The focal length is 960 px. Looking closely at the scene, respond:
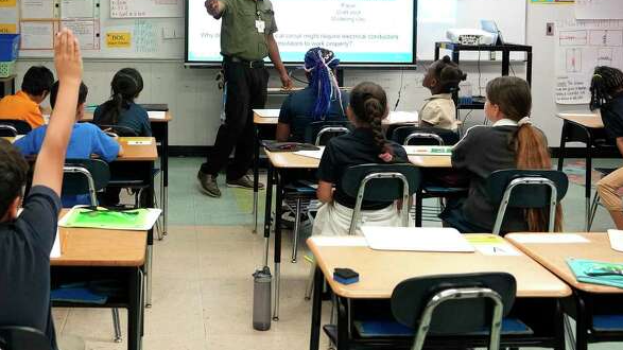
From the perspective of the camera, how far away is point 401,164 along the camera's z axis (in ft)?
13.9

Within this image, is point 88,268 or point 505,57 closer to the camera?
point 88,268

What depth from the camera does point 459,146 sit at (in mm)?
4454

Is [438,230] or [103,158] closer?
[438,230]

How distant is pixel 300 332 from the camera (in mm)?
4436

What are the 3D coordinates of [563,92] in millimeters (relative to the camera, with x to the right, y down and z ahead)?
(2454, -805, 9566)

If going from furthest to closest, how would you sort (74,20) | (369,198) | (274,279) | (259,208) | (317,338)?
(74,20)
(259,208)
(274,279)
(369,198)
(317,338)

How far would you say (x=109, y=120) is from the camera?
582cm

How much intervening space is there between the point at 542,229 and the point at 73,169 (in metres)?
2.12

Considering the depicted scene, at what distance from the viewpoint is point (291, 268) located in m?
5.46

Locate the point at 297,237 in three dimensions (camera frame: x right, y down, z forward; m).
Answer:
(-0.08, 0.36, 5.65)

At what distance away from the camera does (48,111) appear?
288 inches

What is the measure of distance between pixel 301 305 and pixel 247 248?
1.12 meters

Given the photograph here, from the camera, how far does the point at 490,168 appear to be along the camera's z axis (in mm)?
4341

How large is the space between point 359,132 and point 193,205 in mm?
3011

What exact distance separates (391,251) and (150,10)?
630 centimetres

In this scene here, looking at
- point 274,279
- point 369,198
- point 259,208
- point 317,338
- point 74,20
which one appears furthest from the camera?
point 74,20

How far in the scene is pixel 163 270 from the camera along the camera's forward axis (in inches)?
210

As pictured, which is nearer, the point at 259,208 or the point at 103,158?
the point at 103,158

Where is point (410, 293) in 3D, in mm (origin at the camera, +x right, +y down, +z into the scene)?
(252, 303, 2489)

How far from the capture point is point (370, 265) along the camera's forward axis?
9.28 ft

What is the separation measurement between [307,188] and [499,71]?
4.71m

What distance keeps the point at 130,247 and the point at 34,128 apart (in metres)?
2.34
